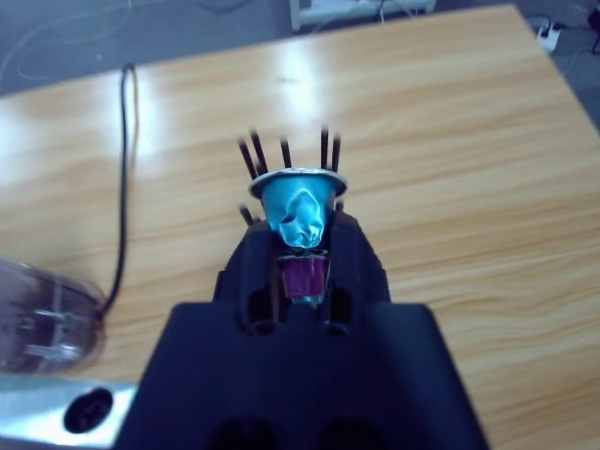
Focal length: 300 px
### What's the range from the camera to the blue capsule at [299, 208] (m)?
about 0.106 m

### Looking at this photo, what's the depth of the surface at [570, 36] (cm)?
about 142.5 cm

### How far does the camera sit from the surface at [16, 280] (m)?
about 0.219 m

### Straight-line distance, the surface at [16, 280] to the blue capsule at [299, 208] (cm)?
about 24.6 cm

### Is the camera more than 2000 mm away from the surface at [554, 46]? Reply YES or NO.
NO

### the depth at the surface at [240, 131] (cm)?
about 39.8 cm

